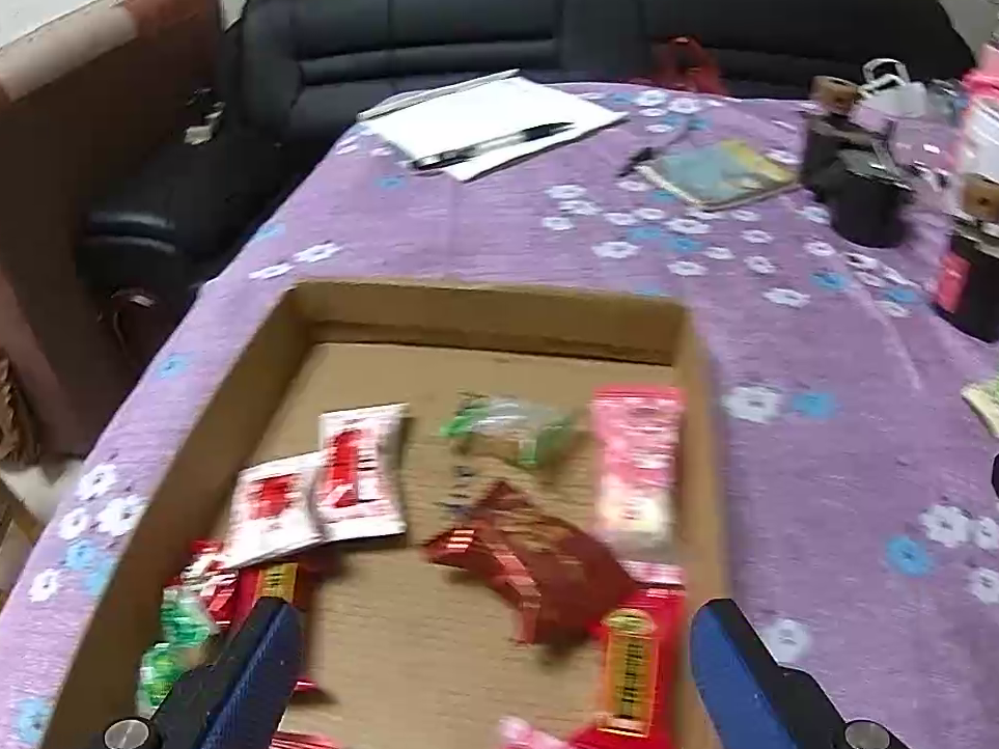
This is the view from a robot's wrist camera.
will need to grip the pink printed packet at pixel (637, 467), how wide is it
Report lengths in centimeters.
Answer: 3.0 cm
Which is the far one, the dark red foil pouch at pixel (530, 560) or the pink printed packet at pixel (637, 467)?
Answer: the pink printed packet
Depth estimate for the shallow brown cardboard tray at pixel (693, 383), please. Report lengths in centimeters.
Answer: 26.2 cm
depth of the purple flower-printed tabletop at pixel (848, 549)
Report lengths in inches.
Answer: 9.0 in
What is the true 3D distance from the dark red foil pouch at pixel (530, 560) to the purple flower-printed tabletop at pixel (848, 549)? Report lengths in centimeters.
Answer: 13.5 cm
